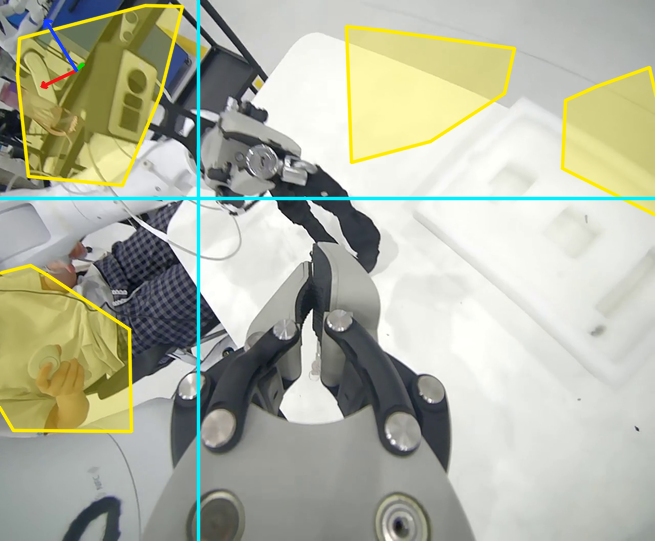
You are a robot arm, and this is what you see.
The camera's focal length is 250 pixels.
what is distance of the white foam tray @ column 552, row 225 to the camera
27.8 centimetres.
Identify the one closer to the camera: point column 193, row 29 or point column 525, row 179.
Point column 525, row 179.
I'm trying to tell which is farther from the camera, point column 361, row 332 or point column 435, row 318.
Point column 435, row 318.
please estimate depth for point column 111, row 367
65.1 centimetres.
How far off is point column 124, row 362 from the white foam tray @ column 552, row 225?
97.6 centimetres.
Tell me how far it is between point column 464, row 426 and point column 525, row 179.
33.4 centimetres.
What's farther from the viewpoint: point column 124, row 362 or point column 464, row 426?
Point column 124, row 362.
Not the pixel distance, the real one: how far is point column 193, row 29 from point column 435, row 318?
283.5 centimetres.
